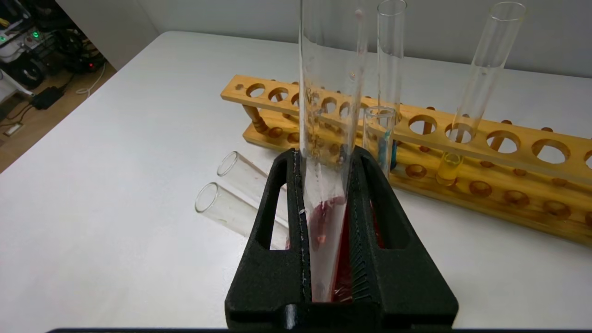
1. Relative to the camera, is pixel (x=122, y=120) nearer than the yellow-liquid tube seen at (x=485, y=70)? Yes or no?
no
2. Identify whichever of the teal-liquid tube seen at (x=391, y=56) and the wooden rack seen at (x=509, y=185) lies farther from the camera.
The wooden rack.
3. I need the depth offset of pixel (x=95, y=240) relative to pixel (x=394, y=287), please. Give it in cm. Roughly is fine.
Pixel (x=95, y=240) is farther by 29cm.
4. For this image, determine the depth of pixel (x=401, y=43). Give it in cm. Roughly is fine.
Pixel (x=401, y=43) sits about 20cm away.
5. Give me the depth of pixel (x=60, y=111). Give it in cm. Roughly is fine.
I'd estimate 208cm.
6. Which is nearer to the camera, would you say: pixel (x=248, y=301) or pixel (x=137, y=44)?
Pixel (x=248, y=301) is nearer the lens.
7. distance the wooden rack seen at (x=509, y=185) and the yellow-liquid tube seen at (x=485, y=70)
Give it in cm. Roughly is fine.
~15cm
